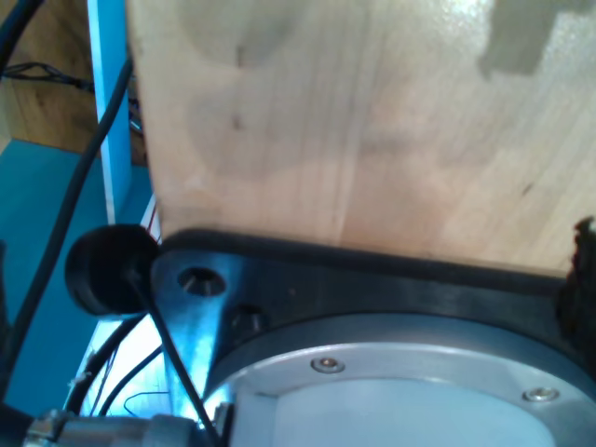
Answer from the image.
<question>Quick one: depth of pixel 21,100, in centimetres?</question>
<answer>124.4</answer>
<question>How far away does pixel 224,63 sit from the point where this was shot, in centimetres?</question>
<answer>9.6</answer>
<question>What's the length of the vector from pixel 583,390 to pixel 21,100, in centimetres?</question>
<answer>132.8</answer>
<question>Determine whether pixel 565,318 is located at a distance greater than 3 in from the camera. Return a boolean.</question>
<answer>true</answer>
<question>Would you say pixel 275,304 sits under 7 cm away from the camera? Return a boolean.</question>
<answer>false</answer>
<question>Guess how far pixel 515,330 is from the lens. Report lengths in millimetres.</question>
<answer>136</answer>
